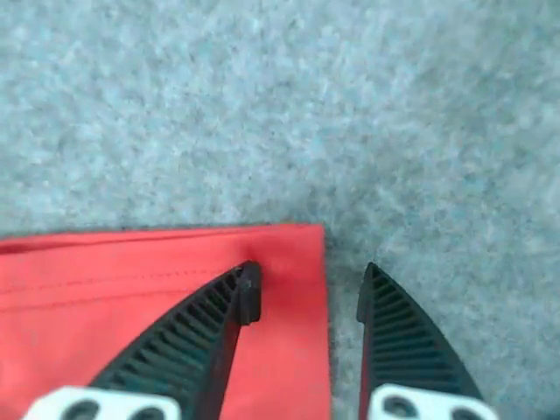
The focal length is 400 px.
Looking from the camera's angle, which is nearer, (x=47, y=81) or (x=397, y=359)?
(x=397, y=359)

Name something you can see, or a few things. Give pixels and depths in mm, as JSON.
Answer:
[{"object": "red shirt", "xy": [132, 298], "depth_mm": 134}]

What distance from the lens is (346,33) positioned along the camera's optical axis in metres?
0.117

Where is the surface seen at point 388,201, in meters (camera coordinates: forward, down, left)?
(0.128, -0.001, -0.036)

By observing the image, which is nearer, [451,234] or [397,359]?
[397,359]

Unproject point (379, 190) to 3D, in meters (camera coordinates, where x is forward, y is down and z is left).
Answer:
(0.128, -0.005, -0.033)

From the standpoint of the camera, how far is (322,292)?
0.135 metres

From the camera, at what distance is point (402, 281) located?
0.135 m

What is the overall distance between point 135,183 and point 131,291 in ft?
0.121

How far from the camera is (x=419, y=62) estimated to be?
12.0cm

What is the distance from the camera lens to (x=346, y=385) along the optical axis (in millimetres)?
142

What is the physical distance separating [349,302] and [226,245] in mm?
46

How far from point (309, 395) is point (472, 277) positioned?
0.070 meters

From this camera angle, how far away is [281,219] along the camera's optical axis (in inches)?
5.09

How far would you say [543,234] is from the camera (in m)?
0.132

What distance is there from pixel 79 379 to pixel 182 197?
0.073 metres

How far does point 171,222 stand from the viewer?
129 mm

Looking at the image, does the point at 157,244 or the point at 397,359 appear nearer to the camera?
the point at 397,359
